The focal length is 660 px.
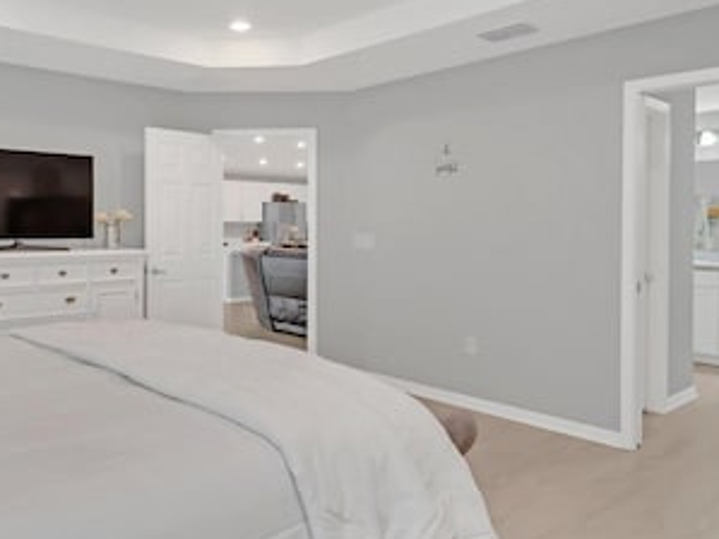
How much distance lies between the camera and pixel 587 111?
430 cm

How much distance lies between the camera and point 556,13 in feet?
12.4

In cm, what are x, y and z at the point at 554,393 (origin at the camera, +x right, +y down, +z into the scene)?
(120, 77, 452)

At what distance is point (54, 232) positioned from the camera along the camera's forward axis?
453 centimetres

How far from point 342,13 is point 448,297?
2.17m

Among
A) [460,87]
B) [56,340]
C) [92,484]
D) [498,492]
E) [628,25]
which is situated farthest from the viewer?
[460,87]

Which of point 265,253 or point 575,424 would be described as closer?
point 575,424

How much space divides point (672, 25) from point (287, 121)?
2864mm

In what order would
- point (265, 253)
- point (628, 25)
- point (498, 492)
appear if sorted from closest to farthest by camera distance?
point (498, 492) → point (628, 25) → point (265, 253)

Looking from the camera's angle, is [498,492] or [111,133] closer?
[498,492]

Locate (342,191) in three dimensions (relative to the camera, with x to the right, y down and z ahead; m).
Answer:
(-0.18, -0.68, 5.65)

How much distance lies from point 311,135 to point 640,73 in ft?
8.37

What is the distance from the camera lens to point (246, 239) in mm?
11642

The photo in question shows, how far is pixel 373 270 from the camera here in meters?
5.56

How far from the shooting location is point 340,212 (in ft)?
18.6

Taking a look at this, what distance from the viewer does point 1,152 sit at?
4216mm

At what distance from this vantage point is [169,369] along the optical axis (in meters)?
2.04

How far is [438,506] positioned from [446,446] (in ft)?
0.58

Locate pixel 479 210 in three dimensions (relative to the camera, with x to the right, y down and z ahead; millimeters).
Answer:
(807, -430, 4840)

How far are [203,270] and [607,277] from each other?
294 centimetres

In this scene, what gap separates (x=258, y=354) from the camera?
2296 mm

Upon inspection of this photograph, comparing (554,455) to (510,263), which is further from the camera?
(510,263)

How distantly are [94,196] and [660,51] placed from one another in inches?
152
